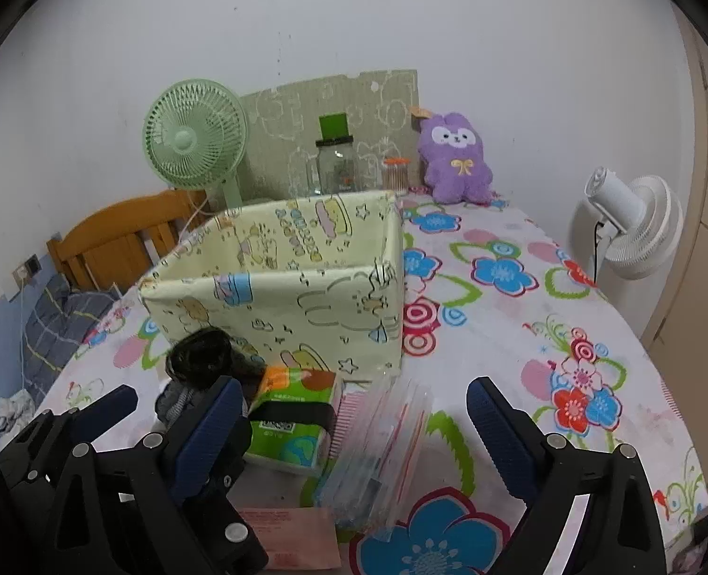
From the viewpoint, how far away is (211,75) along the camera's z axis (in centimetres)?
49.1

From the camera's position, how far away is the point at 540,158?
0.560m

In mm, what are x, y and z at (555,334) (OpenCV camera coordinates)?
(181, 40, 212)

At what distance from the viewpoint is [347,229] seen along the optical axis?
288mm

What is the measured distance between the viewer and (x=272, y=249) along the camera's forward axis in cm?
31.0

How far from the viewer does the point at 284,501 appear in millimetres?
134

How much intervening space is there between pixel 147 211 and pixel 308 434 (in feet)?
2.706

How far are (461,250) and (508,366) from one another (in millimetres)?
193

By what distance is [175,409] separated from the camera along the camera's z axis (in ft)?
0.477

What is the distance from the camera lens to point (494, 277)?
0.976 feet

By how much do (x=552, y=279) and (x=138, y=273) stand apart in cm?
108.6

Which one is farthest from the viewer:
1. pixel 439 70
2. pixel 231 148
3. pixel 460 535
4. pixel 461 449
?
pixel 439 70

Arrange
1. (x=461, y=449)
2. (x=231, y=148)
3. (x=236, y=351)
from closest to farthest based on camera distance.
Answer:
(x=461, y=449) → (x=236, y=351) → (x=231, y=148)

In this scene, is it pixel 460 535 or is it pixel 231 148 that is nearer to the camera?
pixel 460 535

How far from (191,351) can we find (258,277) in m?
0.058

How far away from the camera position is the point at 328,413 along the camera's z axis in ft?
0.541

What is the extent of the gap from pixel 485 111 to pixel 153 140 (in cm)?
69.1

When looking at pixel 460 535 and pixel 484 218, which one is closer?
pixel 460 535

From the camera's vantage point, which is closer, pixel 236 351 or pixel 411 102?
pixel 236 351

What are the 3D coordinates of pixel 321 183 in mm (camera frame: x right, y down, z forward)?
(-62, -196, 520)

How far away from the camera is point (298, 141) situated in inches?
23.63

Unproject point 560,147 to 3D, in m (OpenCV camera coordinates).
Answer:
(0.523, -0.362, 0.533)

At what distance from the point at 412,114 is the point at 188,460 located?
659mm
